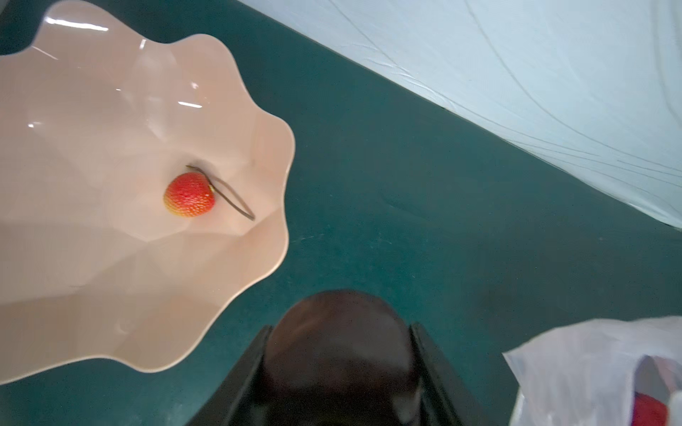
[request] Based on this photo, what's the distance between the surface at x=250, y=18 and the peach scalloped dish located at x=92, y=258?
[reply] 285 mm.
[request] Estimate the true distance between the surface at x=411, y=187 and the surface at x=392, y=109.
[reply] 106 mm.
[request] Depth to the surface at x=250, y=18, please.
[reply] 288 mm.
